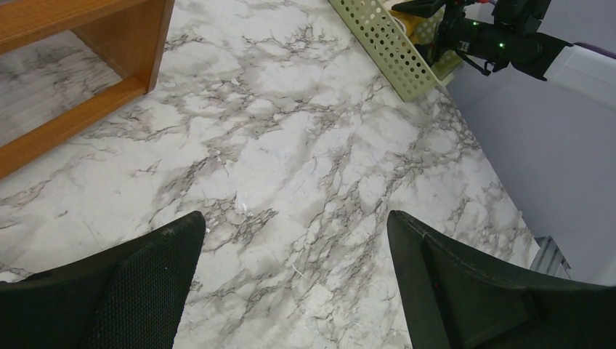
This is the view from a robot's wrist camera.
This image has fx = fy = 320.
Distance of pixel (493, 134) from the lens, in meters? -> 0.75
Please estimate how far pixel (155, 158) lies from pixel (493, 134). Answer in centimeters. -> 73
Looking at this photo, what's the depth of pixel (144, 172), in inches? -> 13
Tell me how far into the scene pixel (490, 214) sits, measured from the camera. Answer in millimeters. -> 659
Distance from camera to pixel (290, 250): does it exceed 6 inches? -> yes
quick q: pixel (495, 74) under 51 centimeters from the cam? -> no
